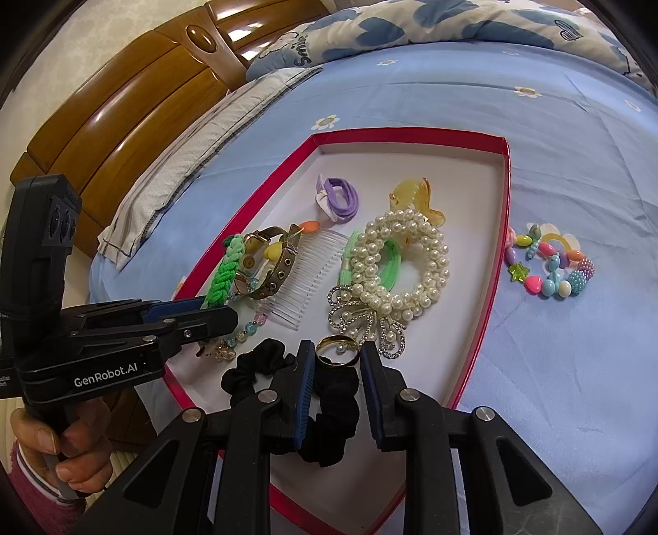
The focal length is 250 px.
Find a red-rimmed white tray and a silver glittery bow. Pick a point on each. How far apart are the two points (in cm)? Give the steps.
Red-rimmed white tray: pixel (350, 496), depth ≈ 9.4 cm
Silver glittery bow: pixel (360, 318), depth ≈ 13.6 cm
Difference across the image ≈ 8.9 cm
Depth difference = 13.6 - 9.4 = 4.2 cm
Distance = sqrt(difference across the image^2 + depth difference^2) = sqrt(8.9^2 + 4.2^2) = 9.8 cm
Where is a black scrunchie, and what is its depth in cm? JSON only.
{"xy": [337, 385], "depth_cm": 11.4}
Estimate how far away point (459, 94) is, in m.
0.249
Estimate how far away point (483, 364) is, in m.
0.109
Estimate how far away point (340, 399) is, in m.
0.108
